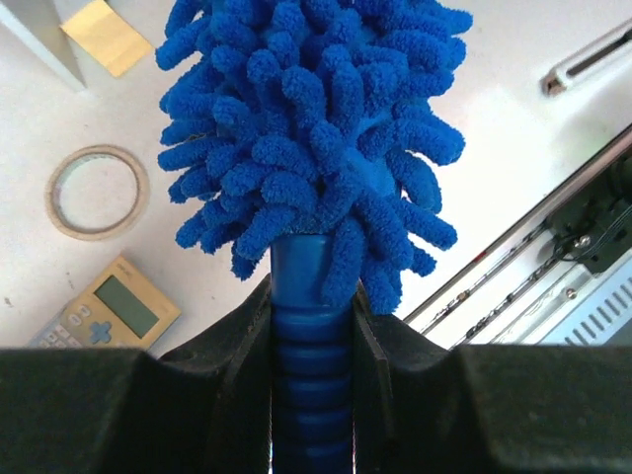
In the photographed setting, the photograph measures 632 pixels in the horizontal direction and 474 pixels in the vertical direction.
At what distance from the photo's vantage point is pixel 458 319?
35.8 cm

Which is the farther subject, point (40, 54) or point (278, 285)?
point (40, 54)

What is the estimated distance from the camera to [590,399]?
3.2cm

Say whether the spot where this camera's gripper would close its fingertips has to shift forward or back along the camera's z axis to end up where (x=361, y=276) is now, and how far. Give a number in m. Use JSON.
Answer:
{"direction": "back", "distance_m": 0.040}

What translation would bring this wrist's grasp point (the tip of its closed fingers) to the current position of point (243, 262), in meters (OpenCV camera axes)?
(-0.020, -0.010, -0.036)

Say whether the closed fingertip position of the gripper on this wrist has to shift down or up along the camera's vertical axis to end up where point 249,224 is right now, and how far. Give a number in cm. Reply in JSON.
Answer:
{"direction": "up", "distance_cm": 2.1}

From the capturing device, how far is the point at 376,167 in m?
0.10

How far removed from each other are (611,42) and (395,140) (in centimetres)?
45.7

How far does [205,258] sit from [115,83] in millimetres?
205

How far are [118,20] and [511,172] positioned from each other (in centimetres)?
42.9

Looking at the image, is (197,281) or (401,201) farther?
(197,281)

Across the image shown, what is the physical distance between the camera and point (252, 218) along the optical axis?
111mm

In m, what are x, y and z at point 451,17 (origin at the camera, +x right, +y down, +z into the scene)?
(0.038, -0.062, 0.108)

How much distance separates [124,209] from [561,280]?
0.42 metres

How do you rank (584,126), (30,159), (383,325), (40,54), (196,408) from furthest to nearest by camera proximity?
(584,126)
(30,159)
(40,54)
(383,325)
(196,408)

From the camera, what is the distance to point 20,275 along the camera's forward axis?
0.35m

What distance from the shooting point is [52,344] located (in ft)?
1.06

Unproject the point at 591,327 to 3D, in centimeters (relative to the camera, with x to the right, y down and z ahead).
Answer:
(25.6, 8.4, 35.7)

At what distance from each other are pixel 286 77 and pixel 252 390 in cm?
7.0

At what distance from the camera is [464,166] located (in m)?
0.39

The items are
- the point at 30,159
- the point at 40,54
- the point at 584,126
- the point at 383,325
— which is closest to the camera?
the point at 383,325

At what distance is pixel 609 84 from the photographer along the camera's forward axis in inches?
16.06

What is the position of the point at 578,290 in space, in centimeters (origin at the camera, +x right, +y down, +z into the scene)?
(24.8, 5.1, 36.4)

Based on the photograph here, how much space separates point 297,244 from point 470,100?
0.37 m

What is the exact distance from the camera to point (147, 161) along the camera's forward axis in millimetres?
375

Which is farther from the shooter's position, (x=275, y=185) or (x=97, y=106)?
(x=97, y=106)

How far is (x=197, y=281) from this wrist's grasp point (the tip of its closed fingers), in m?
0.23
